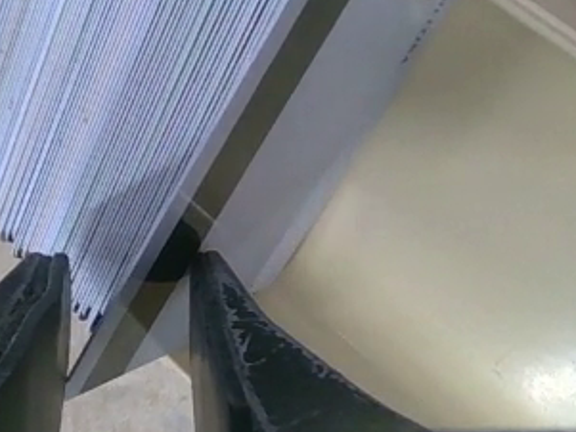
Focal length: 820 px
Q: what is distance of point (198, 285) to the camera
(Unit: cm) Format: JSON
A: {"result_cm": 12.7}
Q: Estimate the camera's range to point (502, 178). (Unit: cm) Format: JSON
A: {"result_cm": 17.6}
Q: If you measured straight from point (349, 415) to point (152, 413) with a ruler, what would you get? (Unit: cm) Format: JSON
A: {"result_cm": 17.3}
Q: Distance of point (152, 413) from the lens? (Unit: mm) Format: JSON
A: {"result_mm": 243}
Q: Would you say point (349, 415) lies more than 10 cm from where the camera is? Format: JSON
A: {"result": false}
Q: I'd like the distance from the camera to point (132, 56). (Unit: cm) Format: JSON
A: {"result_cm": 13.3}
